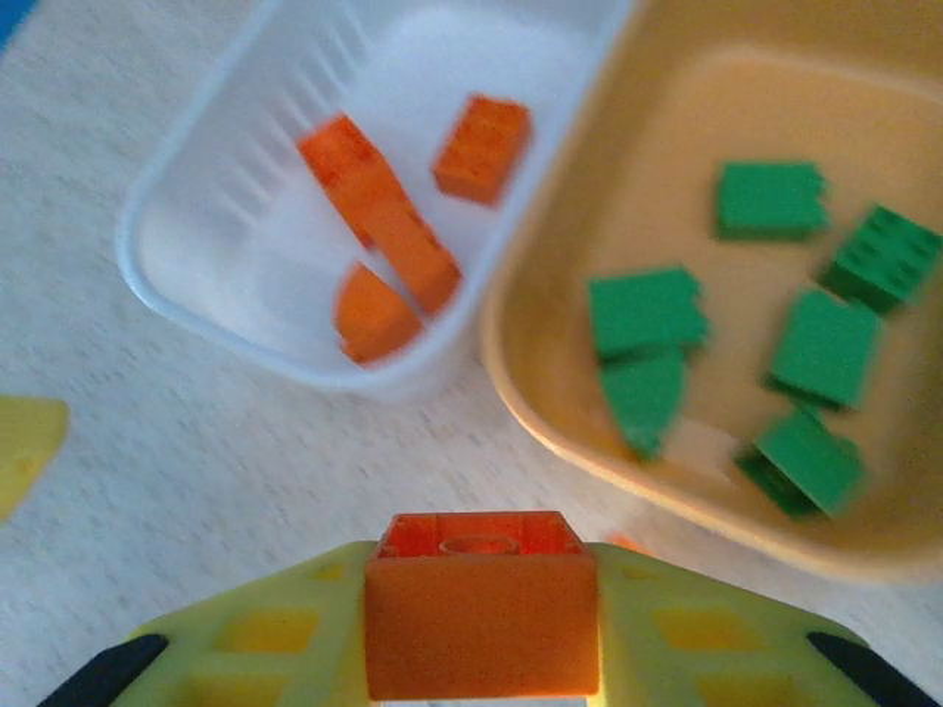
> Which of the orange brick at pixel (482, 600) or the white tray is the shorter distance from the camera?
The orange brick.
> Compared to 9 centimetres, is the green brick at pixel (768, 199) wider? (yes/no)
No.
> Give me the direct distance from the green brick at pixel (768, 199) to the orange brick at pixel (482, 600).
22.7 centimetres.
